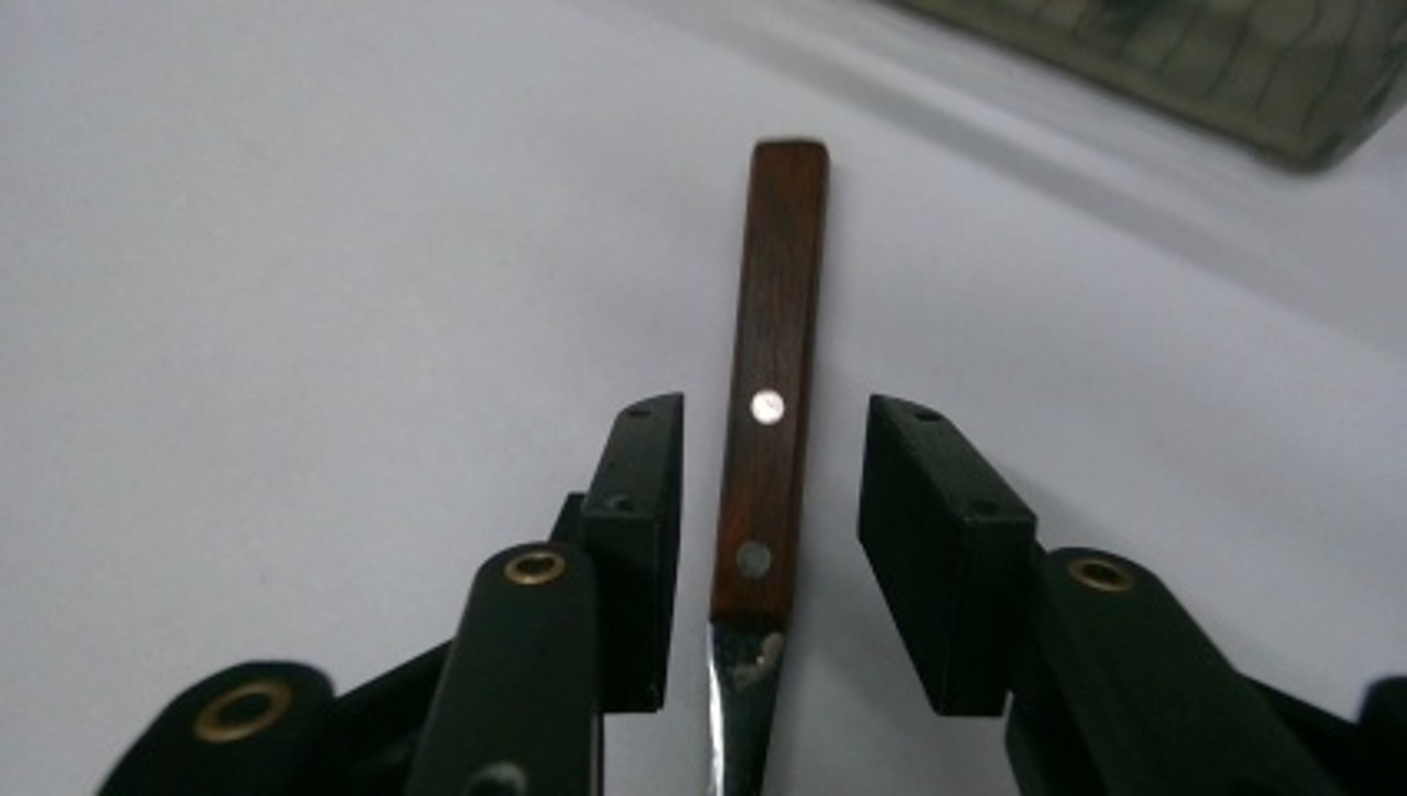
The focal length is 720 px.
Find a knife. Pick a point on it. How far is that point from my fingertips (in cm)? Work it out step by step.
Where the fingertips would meet: pixel (759, 440), depth ≈ 11.2 cm
Knife: pixel (768, 393), depth ≈ 13.0 cm
Ahead = object depth - fingertip depth = 13.0 - 11.2 = 1.8 cm
Right of the fingertips ≈ 0.3 cm
Down from the fingertips ≈ -0.7 cm
Distance = √(ahead² + right² + down²) = √(1.8² + 0.3² + (-0.7)²) = 2.0 cm
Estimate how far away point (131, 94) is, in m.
0.18
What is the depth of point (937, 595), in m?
0.07
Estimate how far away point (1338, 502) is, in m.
0.12
